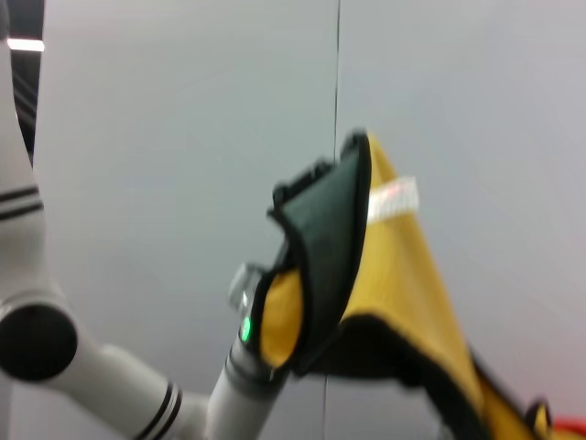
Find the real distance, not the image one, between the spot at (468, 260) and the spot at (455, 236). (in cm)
3.6 centimeters
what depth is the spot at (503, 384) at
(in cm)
74.5 centimeters from the camera.
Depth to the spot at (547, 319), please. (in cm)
Somewhere near 75.8 centimeters.
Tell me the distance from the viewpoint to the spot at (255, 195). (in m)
Its depth is about 0.735 meters.
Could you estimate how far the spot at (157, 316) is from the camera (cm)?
Looks like 70.9 centimeters.
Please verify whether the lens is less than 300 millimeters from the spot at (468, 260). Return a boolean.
False
